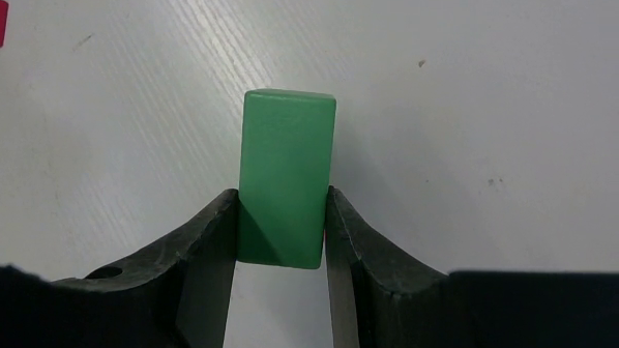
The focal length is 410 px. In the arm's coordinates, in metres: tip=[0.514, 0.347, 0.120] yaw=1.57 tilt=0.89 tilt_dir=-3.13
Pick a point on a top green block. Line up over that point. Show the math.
Top green block: pixel (289, 124)
Spot straight below the gripper: (280, 197)
Error right in the picture ~ 0.004 m
Error up in the picture ~ 0.025 m
Picture right, in the arm's axes = (cos(yaw), sin(yaw)) = (cos(1.57), sin(1.57)) = (0.001, 1.000)
Picture up, in the arm's axes = (-sin(yaw), cos(yaw)) = (-1.000, 0.001)
Move = error right * picture right + error up * picture up = 0.004 * (0.001, 1.000) + 0.025 * (-1.000, 0.001) = (-0.025, 0.004) m
Target = tip + move = (0.514, 0.347) + (-0.025, 0.004) = (0.489, 0.351) m
Distance to move = sqrt((-0.025)**2 + 0.004**2) = 0.025 m
Lined up to begin with (within 0.02 m)? 0.025 >= 0.02, so no
